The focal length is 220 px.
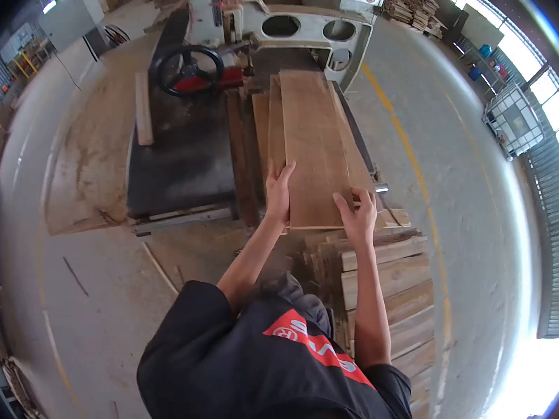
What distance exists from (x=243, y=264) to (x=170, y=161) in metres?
0.52

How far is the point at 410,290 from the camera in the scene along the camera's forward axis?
86.3 cm

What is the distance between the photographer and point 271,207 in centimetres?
44.5

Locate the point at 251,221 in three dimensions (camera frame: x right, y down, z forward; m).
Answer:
(-0.081, 0.036, 0.623)

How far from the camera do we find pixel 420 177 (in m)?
1.70

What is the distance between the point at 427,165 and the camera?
5.685 feet

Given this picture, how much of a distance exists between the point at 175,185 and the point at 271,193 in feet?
1.34

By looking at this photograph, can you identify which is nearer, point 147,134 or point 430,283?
point 147,134

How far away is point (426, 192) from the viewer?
1653mm

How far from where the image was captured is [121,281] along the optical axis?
1.18 m

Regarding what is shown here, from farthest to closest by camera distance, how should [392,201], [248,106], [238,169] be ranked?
[392,201] → [248,106] → [238,169]

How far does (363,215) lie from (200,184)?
50.5cm

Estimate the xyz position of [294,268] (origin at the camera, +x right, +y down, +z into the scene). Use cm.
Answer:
(10.2, 38.5, 137.5)

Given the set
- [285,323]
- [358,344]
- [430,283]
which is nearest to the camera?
[285,323]

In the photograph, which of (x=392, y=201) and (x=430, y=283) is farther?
(x=392, y=201)

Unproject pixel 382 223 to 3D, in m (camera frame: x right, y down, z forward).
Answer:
(0.784, 0.099, 1.499)

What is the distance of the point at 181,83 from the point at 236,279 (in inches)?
32.97

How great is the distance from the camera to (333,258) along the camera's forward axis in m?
0.94

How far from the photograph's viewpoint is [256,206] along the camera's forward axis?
24.79 inches

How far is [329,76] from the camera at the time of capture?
2.841 ft

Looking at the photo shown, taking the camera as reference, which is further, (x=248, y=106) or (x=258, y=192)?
(x=248, y=106)

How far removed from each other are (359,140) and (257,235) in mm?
545

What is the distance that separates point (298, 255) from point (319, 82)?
1087 millimetres
